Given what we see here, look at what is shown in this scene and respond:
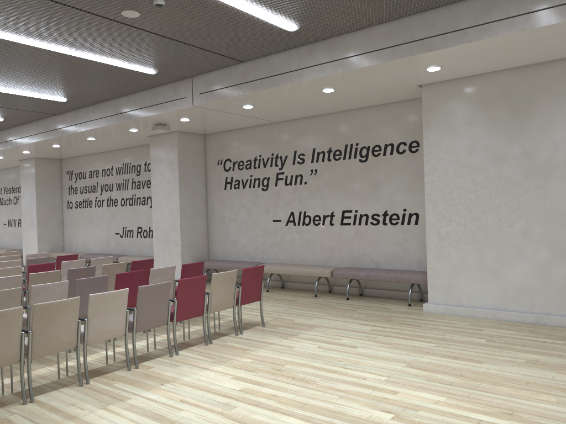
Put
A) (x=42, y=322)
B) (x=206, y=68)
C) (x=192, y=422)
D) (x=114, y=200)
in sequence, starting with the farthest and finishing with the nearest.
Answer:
(x=114, y=200) → (x=206, y=68) → (x=42, y=322) → (x=192, y=422)

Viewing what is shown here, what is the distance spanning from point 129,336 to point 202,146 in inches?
236

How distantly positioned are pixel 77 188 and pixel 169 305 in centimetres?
1107

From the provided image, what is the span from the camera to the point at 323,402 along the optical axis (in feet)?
13.8

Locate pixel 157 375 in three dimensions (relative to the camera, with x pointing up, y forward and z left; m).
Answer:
(-1.68, 5.03, 1.28)

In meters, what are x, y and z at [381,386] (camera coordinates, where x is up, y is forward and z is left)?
(-1.61, 4.54, -0.91)

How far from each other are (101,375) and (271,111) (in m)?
5.71

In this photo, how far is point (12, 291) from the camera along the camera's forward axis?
17.7 ft

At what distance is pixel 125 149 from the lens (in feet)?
45.0

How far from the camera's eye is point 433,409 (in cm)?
398

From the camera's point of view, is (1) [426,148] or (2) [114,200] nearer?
(1) [426,148]

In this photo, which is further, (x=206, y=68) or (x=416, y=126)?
(x=416, y=126)

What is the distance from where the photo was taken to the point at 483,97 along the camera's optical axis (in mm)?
7003

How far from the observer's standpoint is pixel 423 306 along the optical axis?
7.56m

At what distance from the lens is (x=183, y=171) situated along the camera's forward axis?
36.7ft

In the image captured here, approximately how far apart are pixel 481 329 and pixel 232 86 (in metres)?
5.15

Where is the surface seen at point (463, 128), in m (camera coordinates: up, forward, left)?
(1.23, 7.18, -2.64)

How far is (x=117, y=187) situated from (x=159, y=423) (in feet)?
36.2

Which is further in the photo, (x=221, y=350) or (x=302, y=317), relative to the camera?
(x=302, y=317)

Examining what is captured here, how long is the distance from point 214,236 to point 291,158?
2.87 meters

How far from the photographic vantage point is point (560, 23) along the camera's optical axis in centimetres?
508

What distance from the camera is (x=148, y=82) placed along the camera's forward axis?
8737 mm

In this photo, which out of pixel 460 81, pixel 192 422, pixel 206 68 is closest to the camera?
pixel 192 422
